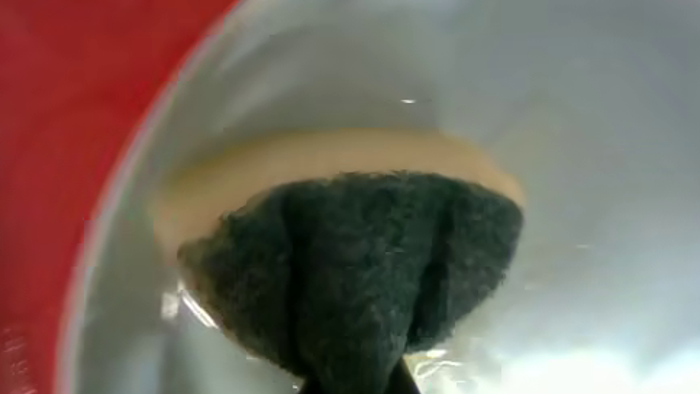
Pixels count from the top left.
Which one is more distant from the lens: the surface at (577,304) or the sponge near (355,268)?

the surface at (577,304)

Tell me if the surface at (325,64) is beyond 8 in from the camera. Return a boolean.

false

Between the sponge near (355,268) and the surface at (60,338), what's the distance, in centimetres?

6 cm

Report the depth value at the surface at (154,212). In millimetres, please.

85 mm

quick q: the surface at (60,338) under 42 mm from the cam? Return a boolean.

false

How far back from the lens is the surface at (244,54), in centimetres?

8 cm

